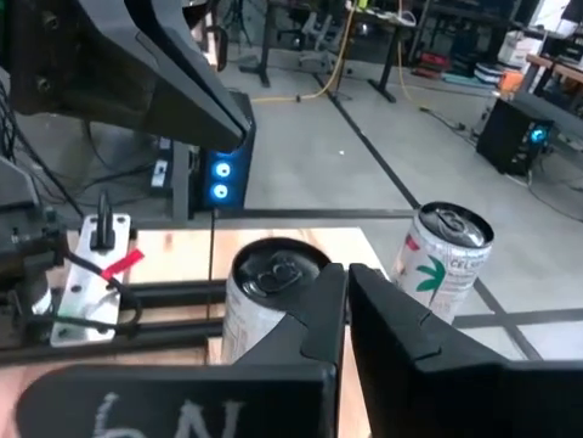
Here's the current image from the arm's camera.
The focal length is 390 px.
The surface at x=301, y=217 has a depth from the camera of 2.145 m.
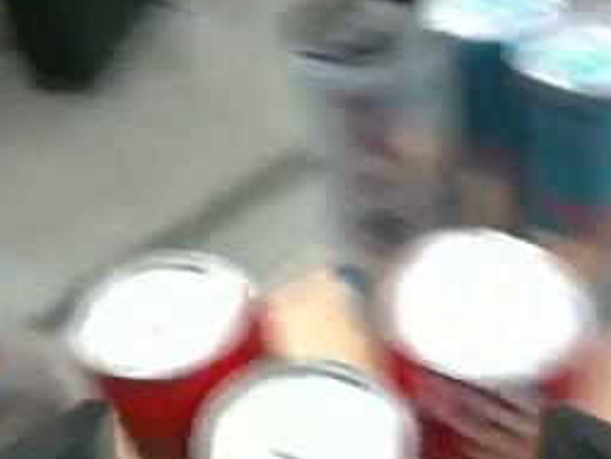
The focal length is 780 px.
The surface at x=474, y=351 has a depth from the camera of 0.213 m.
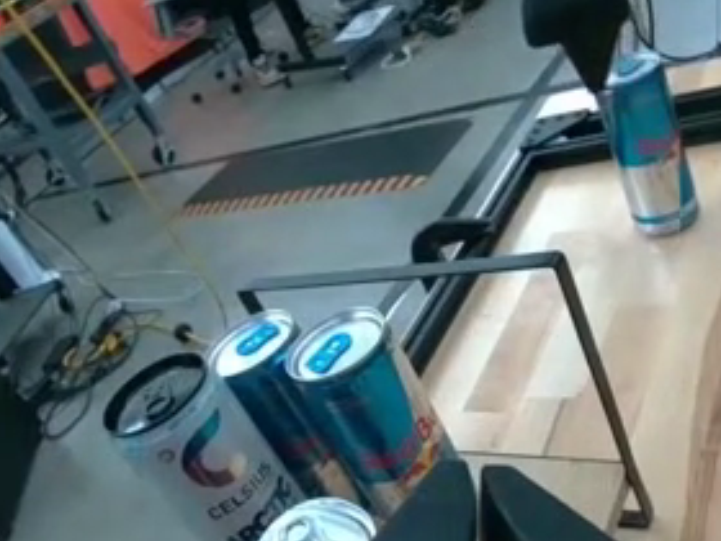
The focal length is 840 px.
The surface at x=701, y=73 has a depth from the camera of 0.870 m.
